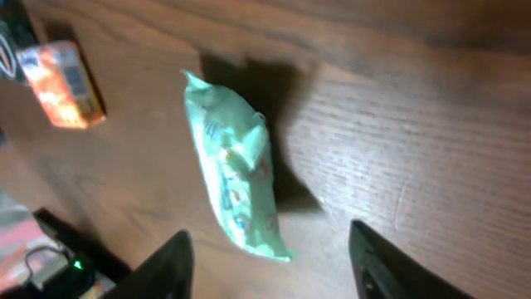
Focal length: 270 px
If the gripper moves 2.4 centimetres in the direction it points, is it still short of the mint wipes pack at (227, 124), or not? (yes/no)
Yes.
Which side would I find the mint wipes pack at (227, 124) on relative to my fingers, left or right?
Left.
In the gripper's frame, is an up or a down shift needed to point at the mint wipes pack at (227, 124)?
Up.
